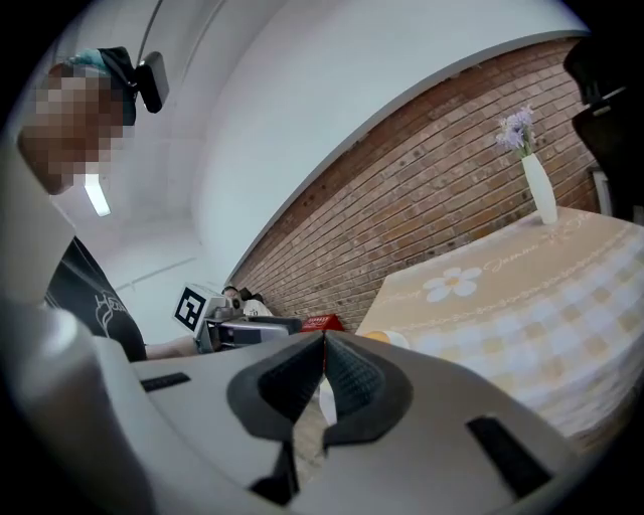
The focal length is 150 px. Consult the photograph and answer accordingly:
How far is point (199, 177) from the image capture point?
1764 millimetres

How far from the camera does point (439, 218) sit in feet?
2.070

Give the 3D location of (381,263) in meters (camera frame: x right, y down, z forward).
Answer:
(0.351, 0.038, 0.881)

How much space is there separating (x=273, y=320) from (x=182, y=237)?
131.76 inches

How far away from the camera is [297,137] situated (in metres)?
0.758

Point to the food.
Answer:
(376, 338)

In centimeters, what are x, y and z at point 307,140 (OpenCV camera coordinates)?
(-9.1, -66.1, 73.6)

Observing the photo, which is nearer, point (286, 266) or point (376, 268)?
point (376, 268)

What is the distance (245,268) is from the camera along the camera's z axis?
6.493 feet

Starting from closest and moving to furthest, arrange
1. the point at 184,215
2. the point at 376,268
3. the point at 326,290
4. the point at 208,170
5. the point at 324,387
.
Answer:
the point at 324,387 < the point at 376,268 < the point at 326,290 < the point at 208,170 < the point at 184,215

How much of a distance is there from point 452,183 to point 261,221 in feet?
4.243

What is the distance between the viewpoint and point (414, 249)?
74.9 centimetres

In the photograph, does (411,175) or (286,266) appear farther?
(286,266)

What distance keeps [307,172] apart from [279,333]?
0.859 m

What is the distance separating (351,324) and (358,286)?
394mm

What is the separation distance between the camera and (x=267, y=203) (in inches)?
42.52

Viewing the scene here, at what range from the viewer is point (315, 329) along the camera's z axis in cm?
114.3

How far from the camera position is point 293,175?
86.8cm
